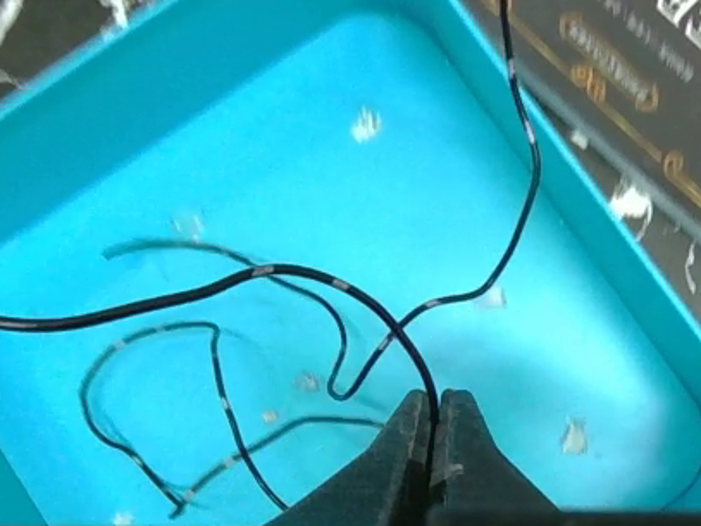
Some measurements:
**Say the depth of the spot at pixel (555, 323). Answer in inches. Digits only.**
8.7

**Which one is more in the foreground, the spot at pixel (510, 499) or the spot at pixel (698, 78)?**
spot at pixel (510, 499)

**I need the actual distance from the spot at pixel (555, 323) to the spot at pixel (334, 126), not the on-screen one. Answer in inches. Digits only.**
3.7

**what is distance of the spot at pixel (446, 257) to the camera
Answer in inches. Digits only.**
9.1

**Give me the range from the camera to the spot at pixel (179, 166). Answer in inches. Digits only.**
9.9

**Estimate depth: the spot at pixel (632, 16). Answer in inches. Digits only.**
8.9

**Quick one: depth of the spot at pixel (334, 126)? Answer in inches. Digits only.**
9.6

